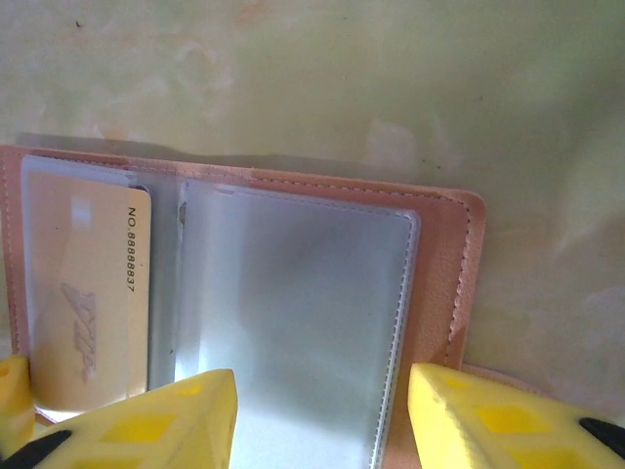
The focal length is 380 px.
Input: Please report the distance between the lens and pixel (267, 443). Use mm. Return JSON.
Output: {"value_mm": 111}
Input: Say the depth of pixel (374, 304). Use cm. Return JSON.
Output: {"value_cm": 9.9}
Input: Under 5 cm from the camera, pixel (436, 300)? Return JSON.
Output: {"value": false}
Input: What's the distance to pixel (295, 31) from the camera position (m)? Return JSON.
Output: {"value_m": 0.100}
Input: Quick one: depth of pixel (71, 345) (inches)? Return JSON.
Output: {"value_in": 5.1}
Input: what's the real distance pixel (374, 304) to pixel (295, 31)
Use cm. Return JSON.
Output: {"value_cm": 7.5}
